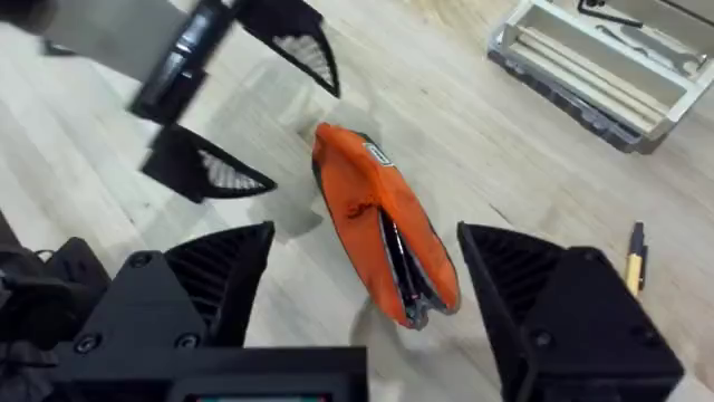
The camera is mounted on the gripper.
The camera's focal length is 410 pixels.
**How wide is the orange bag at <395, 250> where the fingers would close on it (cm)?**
Around 9.1 cm, I'd say.

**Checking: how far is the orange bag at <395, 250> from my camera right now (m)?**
I'd say 0.371 m.

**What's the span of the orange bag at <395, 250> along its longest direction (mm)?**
I'd put the orange bag at <395, 250> at 212 mm.

